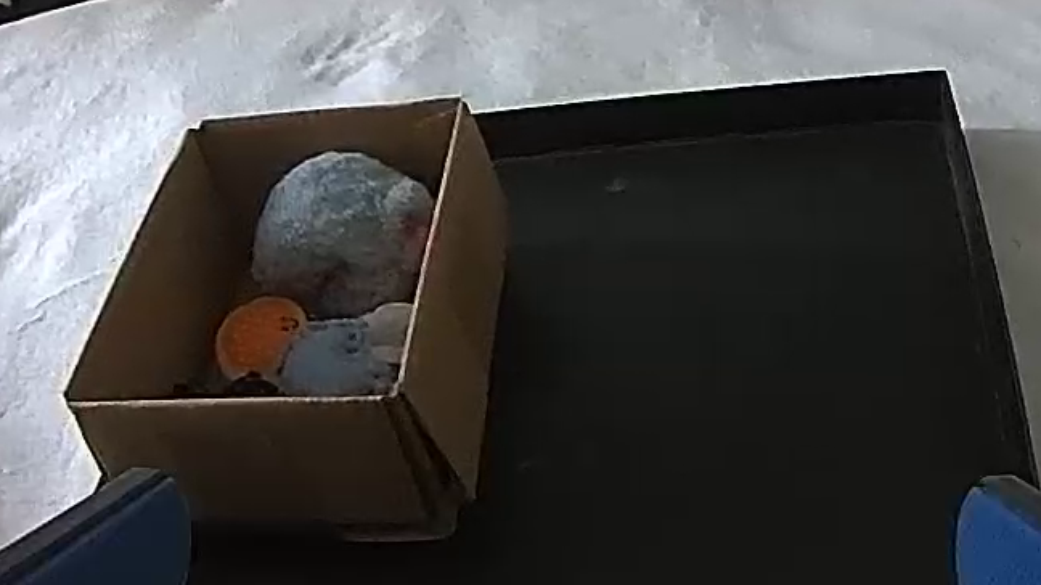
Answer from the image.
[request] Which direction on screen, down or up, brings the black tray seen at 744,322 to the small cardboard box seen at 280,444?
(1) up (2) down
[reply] (2) down
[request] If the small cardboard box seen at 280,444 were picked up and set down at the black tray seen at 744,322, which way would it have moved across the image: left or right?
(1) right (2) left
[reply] (1) right
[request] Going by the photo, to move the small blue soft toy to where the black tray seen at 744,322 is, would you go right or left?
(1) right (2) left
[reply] (1) right
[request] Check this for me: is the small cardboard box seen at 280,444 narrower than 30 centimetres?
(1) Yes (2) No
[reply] (1) Yes
